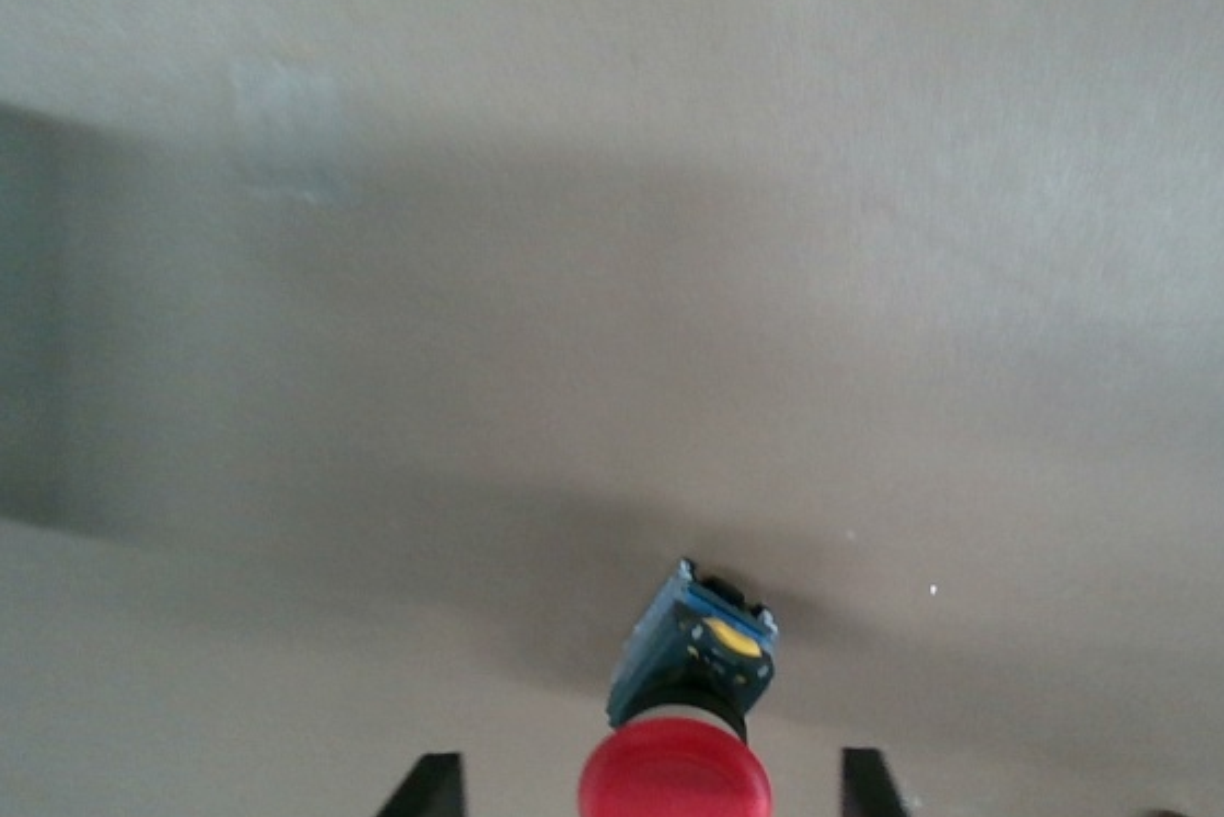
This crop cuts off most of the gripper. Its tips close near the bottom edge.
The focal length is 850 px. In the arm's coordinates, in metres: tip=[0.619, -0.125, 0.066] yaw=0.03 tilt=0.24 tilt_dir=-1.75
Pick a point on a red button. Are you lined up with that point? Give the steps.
Red button: at (675, 802)
Where the gripper would land: (655, 777)
Error right in the picture ≈ 0.004 m
Error up in the picture ≈ -0.005 m
Picture right, in the arm's axes = (cos(yaw), sin(yaw)) = (cos(0.03), sin(0.03)) = (1.000, 0.030)
Picture up, in the arm's axes = (-sin(yaw), cos(yaw)) = (-0.030, 1.000)
Move = error right × picture right + error up × picture up = 0.004 × (1.000, 0.030) + (-0.005) × (-0.030, 1.000) = (0.004, -0.005) m
Target = tip + move = (0.619, -0.125) + (0.004, -0.005) = (0.623, -0.130) m
Length of the move = √(0.004² + (-0.005)²) = 0.006 m
Lined up (within 0.02 m)? 0.006 < 0.02, so yes
